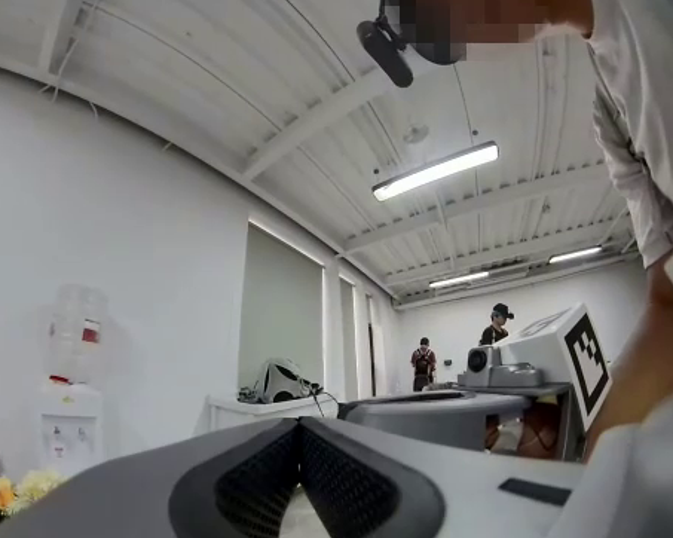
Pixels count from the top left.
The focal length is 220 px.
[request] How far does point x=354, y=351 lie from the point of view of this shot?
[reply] Estimated at 368.4 centimetres.
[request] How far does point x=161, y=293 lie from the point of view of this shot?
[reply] Estimated at 122.9 centimetres.
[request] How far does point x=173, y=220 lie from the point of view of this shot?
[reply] Estimated at 146.0 centimetres.
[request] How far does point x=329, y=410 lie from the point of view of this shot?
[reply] Estimated at 165.7 centimetres.
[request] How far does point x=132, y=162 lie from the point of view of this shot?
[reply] Estimated at 125.2 centimetres.
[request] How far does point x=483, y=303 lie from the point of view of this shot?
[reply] Estimated at 482.2 centimetres.
